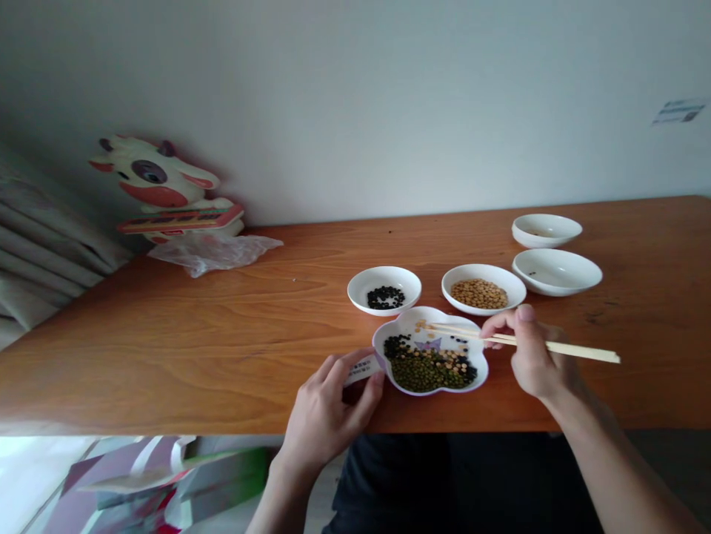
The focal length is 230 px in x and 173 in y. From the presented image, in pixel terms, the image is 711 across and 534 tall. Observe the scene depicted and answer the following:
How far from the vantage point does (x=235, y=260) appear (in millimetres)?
565

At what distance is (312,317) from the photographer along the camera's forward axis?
1.297ft

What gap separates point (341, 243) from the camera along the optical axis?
1.862ft

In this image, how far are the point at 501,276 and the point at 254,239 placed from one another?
0.548 metres

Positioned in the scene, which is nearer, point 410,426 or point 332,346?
point 410,426

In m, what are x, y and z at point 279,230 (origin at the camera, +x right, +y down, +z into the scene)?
(-0.212, -0.137, 0.681)

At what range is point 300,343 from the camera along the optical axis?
361mm

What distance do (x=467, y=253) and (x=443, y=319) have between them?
0.239 metres

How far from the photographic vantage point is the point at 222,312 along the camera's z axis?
447mm

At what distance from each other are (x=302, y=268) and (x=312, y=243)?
0.110 m

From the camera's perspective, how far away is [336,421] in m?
0.227

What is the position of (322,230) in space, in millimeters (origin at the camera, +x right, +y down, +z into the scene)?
(-87, -132, 639)

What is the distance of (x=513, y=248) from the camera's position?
472 millimetres

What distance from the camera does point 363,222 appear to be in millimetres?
649

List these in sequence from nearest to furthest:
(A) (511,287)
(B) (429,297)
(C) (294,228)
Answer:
(A) (511,287)
(B) (429,297)
(C) (294,228)

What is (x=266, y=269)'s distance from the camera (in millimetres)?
537

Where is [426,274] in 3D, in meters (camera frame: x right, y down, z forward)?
(0.142, 0.021, 0.444)

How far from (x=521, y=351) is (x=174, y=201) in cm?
78.6

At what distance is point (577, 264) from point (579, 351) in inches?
10.36

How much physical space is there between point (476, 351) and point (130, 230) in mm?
838

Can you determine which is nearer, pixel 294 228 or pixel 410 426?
pixel 410 426

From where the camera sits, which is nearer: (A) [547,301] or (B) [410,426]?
(B) [410,426]

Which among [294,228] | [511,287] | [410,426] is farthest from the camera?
[294,228]
